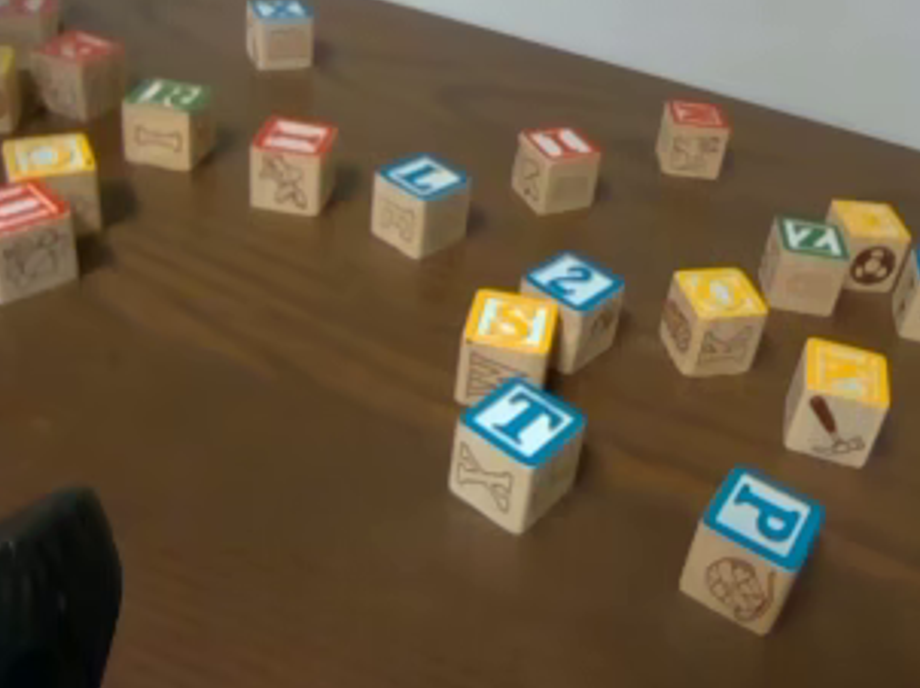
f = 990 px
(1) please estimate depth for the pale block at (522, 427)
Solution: 30.2 cm
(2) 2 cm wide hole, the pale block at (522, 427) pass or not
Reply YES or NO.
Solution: NO
